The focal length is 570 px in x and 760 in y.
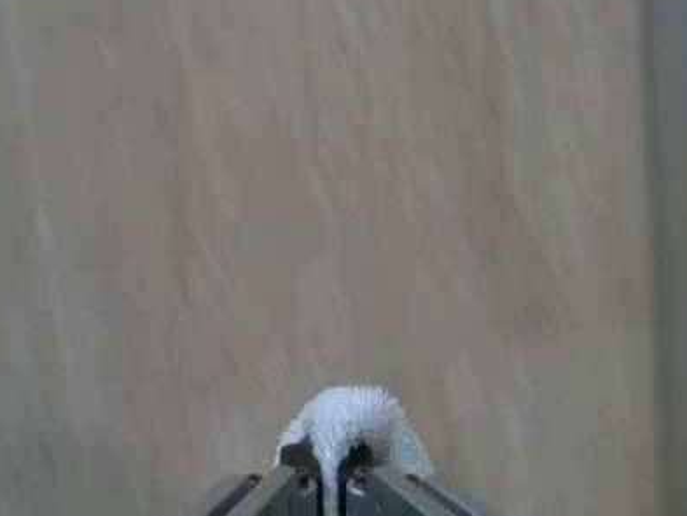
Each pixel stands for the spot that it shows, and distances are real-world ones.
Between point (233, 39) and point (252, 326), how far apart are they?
0.374 ft

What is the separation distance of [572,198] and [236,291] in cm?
18.5

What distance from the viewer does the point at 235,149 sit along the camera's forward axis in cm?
29.7

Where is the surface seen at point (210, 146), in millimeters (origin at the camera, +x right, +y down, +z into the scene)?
(-70, -45, 295)

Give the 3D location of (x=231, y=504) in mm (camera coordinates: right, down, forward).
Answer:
(-30, 49, 149)

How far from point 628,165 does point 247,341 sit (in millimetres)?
215

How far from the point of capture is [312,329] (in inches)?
12.29

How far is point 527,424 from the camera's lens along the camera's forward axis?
1.083 ft

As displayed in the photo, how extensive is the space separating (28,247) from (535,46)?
28.0 cm

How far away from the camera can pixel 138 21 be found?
284mm

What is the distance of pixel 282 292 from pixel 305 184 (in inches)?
1.80

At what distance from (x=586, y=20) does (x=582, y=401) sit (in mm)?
155

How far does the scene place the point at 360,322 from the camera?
314 millimetres

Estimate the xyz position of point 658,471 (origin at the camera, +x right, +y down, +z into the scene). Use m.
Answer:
(0.176, 0.090, 0.331)

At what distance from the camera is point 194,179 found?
0.30 metres

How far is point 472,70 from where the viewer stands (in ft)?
1.00

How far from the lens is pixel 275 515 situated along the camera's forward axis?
152 mm

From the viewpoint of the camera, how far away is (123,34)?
0.932ft
